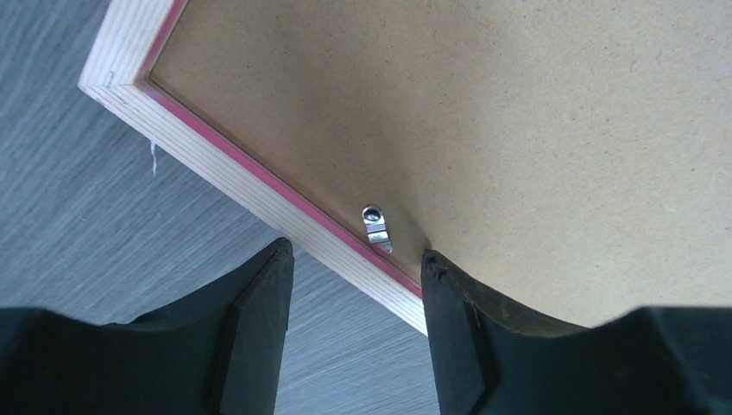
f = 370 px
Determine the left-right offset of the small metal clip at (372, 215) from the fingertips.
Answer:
0.006 meters right
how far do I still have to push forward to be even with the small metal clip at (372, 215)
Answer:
about 0.015 meters
